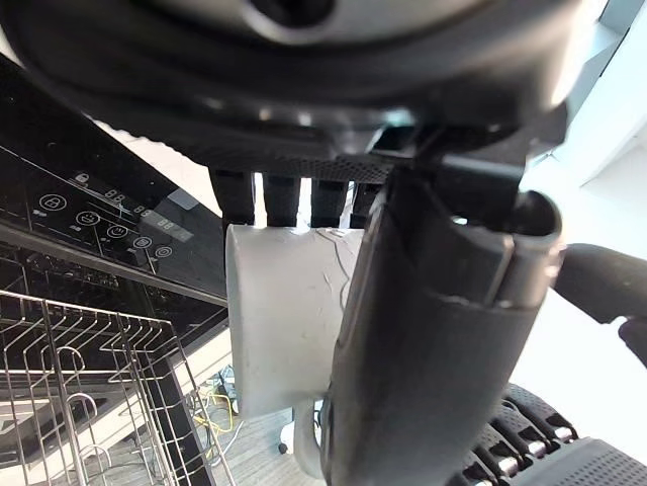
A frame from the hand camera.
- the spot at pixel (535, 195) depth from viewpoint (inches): 2.2
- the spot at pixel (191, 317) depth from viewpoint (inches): 20.1
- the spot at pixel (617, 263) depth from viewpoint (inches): 4.5
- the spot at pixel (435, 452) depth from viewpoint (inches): 2.6
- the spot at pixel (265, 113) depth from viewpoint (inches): 2.0
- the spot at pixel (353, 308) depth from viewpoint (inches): 2.6
